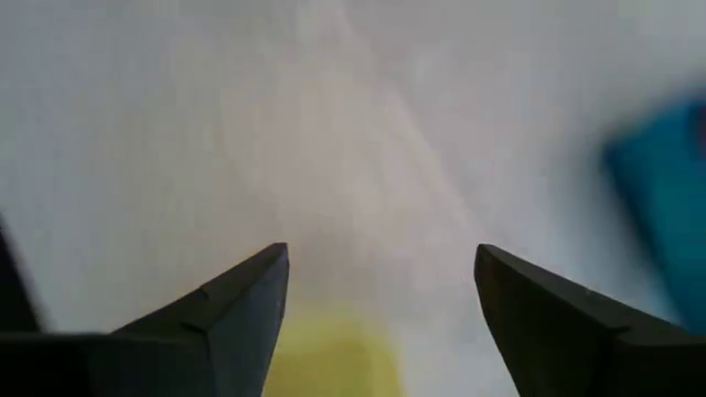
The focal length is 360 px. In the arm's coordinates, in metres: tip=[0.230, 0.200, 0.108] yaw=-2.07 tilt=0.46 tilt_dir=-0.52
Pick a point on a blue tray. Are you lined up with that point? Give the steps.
Blue tray: pixel (662, 210)
Where the gripper would land: (366, 245)
Gap right in the picture ≈ 0.180 m
Gap up in the picture ≈ 0.022 m
Picture right, in the arm's axes = (cos(yaw), sin(yaw)) = (cos(-2.07), sin(-2.07)) = (-0.479, -0.878)
Picture up, in the arm's axes = (-sin(yaw), cos(yaw)) = (0.878, -0.479)
Move = gap right × picture right + gap up × picture up = 0.180 × (-0.479, -0.878) + 0.022 × (0.878, -0.479) = (-0.067, -0.169) m
New position = tip + move = (0.230, 0.200) + (-0.067, -0.169) = (0.163, 0.031) m
Distance to move = √((-0.067)² + (-0.169)²) = 0.182 m
Lined up (within 0.02 m)? 0.182 ≥ 0.02, so no
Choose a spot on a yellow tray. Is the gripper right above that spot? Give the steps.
Yellow tray: pixel (332, 358)
Where the gripper would land: (366, 245)
Gap right in the picture ≈ -0.020 m
Gap up in the picture ≈ -0.069 m
Picture right, in the arm's axes = (cos(yaw), sin(yaw)) = (cos(-2.07), sin(-2.07)) = (-0.479, -0.878)
Picture up, in the arm's axes = (-sin(yaw), cos(yaw)) = (0.878, -0.479)
Move = gap right × picture right + gap up × picture up = -0.020 × (-0.479, -0.878) + (-0.069) × (0.878, -0.479) = (-0.051, 0.051) m
New position = tip + move = (0.230, 0.200) + (-0.051, 0.051) = (0.179, 0.251) m
Distance to move = √((-0.051)² + 0.051²) = 0.072 m
Lined up (within 0.02 m)? 0.072 ≥ 0.02, so no
